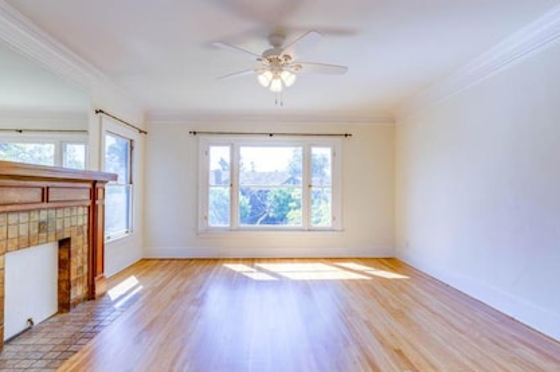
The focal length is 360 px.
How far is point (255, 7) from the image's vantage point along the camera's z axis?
8.52ft

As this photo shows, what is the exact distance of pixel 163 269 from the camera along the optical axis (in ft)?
16.8

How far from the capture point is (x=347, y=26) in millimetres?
2888

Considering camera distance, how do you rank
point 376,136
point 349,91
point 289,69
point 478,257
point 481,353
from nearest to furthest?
point 481,353, point 289,69, point 478,257, point 349,91, point 376,136

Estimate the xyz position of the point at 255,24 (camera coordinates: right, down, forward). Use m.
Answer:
(-0.20, -1.29, 2.87)

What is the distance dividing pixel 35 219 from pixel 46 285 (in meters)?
0.70

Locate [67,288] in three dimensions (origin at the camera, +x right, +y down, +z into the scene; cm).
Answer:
(-202, 97, 334)

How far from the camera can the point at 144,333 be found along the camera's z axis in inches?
112

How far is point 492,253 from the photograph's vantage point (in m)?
3.62

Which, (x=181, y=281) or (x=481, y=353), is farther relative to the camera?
(x=181, y=281)

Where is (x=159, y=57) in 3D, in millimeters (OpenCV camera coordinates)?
(-1226, -1302, 3587)

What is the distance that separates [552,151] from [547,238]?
27.9 inches

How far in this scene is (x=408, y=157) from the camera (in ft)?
18.5

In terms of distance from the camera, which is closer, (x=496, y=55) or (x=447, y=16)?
(x=447, y=16)

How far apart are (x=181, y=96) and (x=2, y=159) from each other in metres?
2.74

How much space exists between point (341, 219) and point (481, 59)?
3265 millimetres

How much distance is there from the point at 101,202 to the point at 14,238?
140 cm

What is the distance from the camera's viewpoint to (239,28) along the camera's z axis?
9.63 feet

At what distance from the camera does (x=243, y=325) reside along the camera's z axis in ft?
9.94

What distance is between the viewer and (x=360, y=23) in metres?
2.85

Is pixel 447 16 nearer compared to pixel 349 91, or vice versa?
pixel 447 16

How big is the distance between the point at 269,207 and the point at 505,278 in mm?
3614

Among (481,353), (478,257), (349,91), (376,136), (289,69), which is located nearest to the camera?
(481,353)
